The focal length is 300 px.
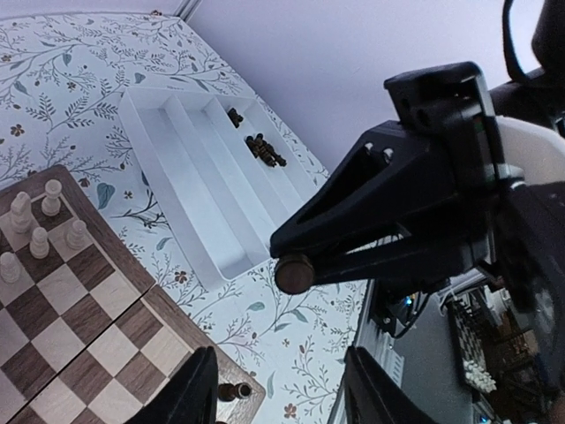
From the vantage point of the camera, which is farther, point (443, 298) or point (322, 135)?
point (443, 298)

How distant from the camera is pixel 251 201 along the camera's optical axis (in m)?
0.416

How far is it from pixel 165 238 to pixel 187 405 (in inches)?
9.90

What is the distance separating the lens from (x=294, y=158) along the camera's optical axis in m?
0.502

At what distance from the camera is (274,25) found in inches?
23.35

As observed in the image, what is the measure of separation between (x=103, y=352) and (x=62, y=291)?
5.4cm

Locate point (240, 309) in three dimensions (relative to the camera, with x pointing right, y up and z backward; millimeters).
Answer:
(-43, -109, -309)

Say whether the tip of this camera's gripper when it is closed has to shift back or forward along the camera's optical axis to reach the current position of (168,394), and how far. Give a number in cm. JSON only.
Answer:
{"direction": "back", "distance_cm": 3.1}

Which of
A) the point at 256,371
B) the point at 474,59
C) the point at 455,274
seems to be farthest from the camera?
the point at 474,59

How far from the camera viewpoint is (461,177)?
9.5cm

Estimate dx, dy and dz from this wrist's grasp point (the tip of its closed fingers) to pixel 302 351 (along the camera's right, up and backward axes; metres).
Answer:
(0.026, -0.118, -0.238)

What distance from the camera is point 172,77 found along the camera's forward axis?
45.3 centimetres

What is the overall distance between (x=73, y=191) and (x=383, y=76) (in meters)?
0.584

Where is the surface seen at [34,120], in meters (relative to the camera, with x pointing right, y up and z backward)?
(-0.265, 0.095, -0.241)

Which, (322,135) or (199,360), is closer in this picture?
(199,360)

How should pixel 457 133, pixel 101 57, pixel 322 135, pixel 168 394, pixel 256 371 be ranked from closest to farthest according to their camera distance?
pixel 168 394
pixel 457 133
pixel 256 371
pixel 101 57
pixel 322 135

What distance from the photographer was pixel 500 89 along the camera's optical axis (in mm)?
117

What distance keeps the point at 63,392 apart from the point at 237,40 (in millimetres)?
723

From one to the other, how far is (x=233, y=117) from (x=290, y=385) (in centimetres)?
40.9

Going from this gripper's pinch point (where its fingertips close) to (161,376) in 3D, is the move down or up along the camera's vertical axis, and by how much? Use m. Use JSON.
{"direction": "down", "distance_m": 0.076}

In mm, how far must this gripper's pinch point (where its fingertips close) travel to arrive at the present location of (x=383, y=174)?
76

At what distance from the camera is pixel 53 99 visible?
270 mm

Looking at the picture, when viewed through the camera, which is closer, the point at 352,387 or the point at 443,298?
the point at 352,387

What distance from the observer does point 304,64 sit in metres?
0.612

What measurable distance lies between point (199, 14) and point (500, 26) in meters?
0.693

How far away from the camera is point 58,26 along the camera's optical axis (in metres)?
0.322

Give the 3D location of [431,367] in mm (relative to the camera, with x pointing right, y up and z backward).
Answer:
(310, -328, -506)
